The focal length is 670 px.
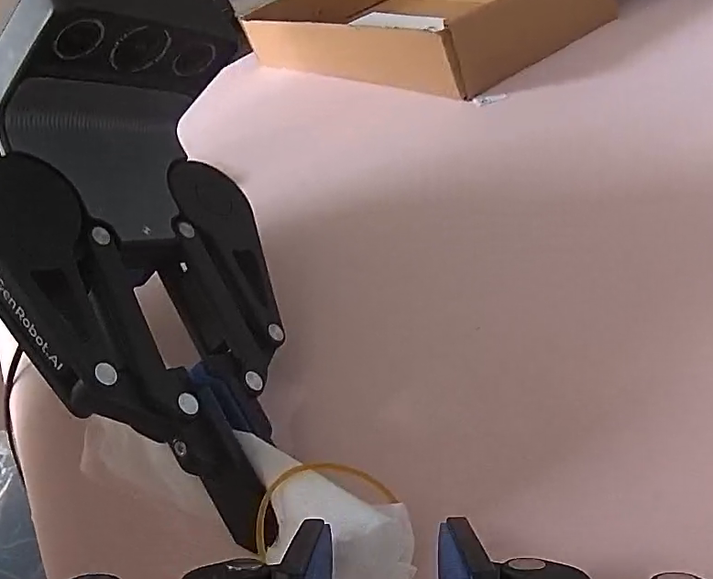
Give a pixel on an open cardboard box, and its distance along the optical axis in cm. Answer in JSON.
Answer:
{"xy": [444, 26], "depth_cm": 37.3}

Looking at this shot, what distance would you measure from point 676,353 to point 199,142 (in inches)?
15.44

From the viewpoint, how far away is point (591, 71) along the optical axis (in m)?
0.388

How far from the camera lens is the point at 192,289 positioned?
0.258m

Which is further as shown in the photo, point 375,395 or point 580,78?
point 580,78

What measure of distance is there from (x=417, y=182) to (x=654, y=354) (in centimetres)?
16.8

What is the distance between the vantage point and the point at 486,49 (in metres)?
0.393

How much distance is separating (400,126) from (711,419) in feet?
0.883

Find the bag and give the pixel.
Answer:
(348, 518)

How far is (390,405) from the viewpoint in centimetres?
23.4

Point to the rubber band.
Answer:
[320, 478]

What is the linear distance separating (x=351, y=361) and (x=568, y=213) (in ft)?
0.372

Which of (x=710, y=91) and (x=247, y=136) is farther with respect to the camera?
(x=247, y=136)

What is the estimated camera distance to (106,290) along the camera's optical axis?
0.712 ft

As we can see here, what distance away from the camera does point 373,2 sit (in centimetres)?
63.4

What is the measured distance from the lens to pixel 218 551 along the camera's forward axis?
0.212m

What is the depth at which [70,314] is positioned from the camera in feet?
0.665

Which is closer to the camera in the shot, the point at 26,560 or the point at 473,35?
the point at 473,35

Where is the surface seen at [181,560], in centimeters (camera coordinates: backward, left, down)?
(-21.4, 6.0, 9.0)

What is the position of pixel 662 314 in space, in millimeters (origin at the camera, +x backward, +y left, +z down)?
(-222, -106, 7)
